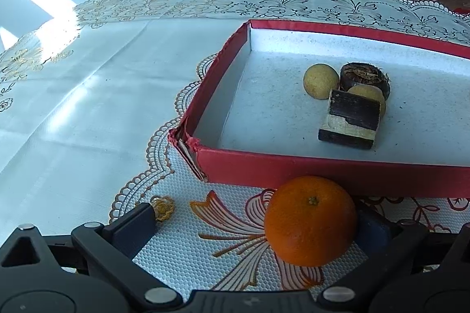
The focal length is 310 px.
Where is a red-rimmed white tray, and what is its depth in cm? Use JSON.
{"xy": [250, 124], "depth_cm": 21.7}
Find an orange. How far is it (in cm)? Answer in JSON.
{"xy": [311, 219], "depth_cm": 12.1}
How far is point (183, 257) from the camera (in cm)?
13.9
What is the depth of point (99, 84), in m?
0.271
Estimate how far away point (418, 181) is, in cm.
14.6
